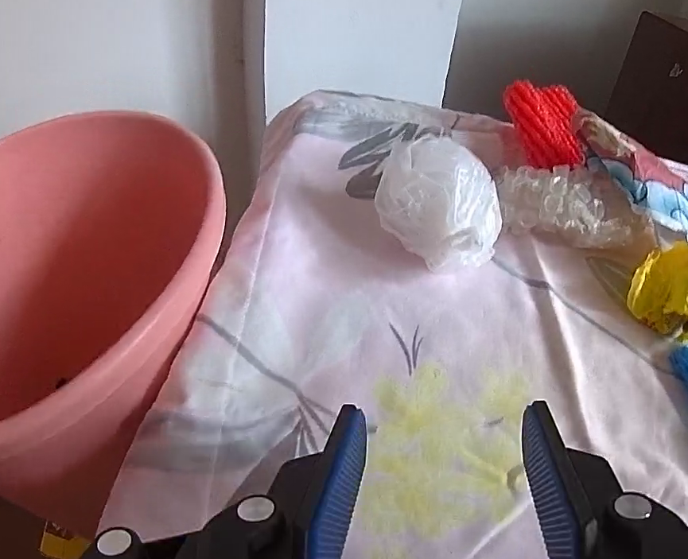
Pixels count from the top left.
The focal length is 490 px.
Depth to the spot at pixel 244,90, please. ~64.9 centimetres
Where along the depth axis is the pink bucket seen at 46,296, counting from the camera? ~32.8 centimetres
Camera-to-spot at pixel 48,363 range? ~33.8 centimetres
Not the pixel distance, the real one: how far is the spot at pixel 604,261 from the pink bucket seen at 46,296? ~38.2 centimetres
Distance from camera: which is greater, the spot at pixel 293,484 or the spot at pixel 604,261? the spot at pixel 604,261
